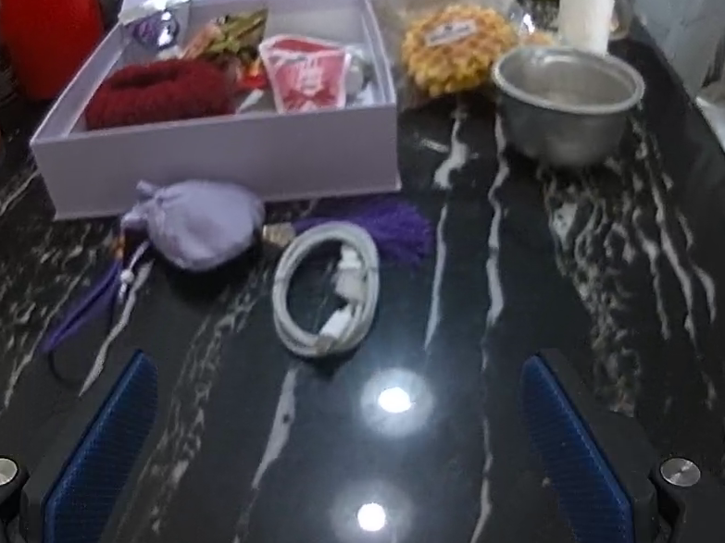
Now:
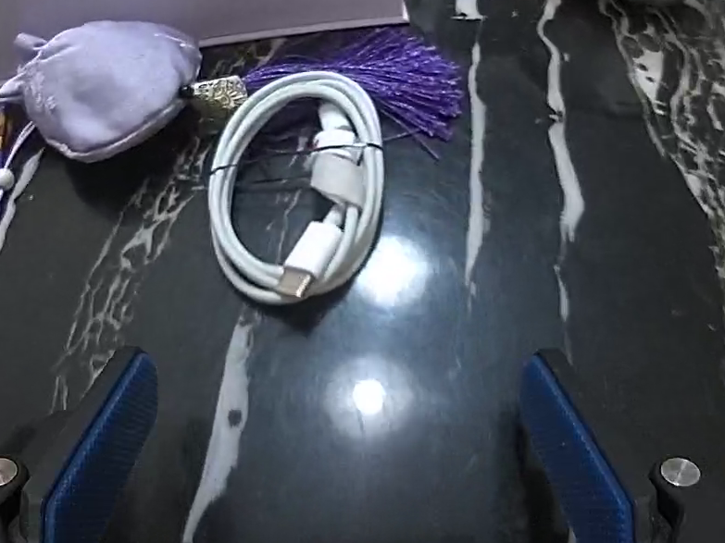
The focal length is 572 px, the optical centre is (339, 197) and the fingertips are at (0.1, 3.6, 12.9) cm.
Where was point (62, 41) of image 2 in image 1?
[175, 191]
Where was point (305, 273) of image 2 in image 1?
[330, 338]
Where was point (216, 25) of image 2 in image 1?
[273, 187]
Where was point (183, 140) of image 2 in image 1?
[254, 261]
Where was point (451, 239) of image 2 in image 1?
[417, 326]
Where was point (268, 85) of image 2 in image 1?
[309, 231]
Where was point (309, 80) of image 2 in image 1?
[335, 229]
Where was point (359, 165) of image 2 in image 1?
[364, 280]
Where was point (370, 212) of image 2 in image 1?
[370, 306]
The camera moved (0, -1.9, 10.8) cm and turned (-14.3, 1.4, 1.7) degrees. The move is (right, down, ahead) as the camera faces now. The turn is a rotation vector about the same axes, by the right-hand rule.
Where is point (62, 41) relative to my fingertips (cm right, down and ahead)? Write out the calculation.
In image 1: (175, 191)
Lens distortion: too large to triangulate
Depth by eye ≈ 17.0 cm
Right of the camera ≈ -9.2 cm
Down from the camera ≈ -5.2 cm
From the fingertips = (right, down, depth) − fingertips = (-9.2, -5.2, 17.0) − (0.1, 3.6, 12.9) = (-9.3, -8.8, 4.1) cm
Between the fingers? no
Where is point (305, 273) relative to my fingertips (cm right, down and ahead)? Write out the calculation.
In image 1: (330, 338)
Lens distortion: small
With the camera's turn undone = (330, 338) rotated by (14.3, -1.4, -1.7) degrees = (318, 193)
Parallax in y = 193 − 273 = -80 px
Pixels from centre = 193 − 197 = -4 px
Depth = (focal length × move down − pixels from centre × move ahead) / parallax = (572 × (-1.9) − (-4) × 10.8) / (-80) = (-1086.8 − (-43.2)) / (-80) = -1043.6 / (-80) = 13.0 cm
Right of the camera = (x − centre x) × depth / focal length = (305 − 339) × 13.0 / 572 = -0.8 cm
Down from the camera = (y − centre y) × depth / focal length = (273 − 197) × 13.0 / 572 = 1.7 cm
From the fingertips = (right, down, depth) − fingertips = (-0.8, 1.7, 13.0) − (0.1, 3.6, 12.9) = (-0.9, -1.9, 0.1) cm
Between the fingers? maybe
